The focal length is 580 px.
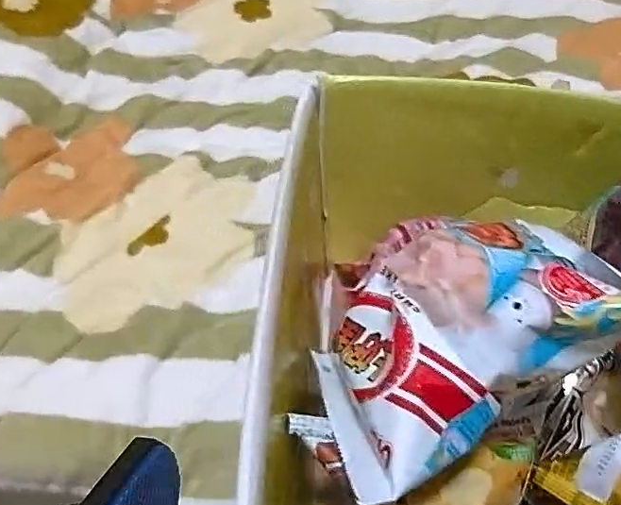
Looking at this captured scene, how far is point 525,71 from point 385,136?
2.341 feet

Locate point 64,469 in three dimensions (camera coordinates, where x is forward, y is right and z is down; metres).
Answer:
(0.506, -0.249, 0.203)

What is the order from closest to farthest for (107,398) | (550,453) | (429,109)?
(550,453) < (429,109) < (107,398)

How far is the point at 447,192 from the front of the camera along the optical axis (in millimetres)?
380

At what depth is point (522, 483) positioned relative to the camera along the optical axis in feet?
0.765

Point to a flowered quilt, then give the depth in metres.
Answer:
(67, 158), 0.808 metres

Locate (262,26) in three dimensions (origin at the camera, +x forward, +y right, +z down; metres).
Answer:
(1.024, -0.100, -0.415)

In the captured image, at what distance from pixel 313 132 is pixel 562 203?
188mm

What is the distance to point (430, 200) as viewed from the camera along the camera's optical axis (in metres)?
0.383

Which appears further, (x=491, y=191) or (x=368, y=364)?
(x=491, y=191)

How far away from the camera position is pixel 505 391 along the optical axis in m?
0.201

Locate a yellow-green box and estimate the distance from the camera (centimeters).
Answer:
[482,129], 35.3 centimeters

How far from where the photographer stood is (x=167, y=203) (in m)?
0.740

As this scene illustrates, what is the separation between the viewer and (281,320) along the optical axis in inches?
9.03

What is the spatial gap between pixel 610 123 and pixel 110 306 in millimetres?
534

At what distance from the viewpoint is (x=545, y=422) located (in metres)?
0.246

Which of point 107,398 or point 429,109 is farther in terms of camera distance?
point 107,398

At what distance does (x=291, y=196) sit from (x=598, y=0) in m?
1.214

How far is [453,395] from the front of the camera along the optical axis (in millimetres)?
199
